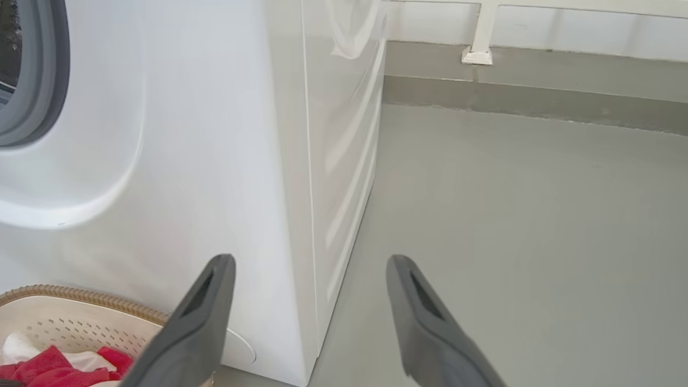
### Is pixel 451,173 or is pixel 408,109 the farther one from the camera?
Pixel 408,109

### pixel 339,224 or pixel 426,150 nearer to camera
Pixel 339,224

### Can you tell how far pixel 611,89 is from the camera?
88.8 cm

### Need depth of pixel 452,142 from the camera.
82.4 cm

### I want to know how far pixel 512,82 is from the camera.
90.2 cm

